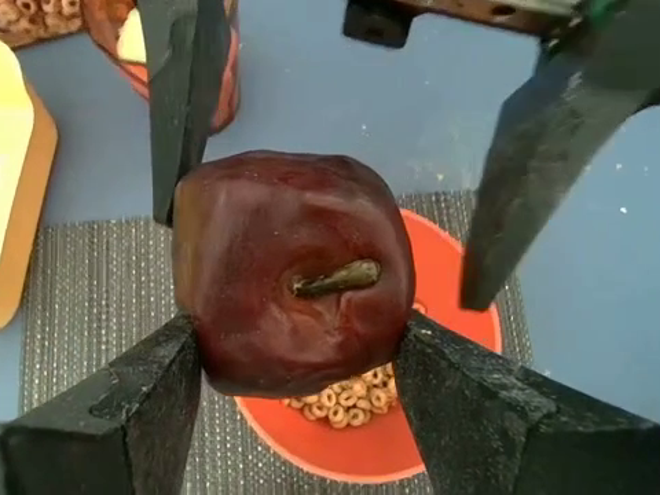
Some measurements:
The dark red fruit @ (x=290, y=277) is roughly 5.0 cm across.
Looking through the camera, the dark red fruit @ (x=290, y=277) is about 8.9 cm away.
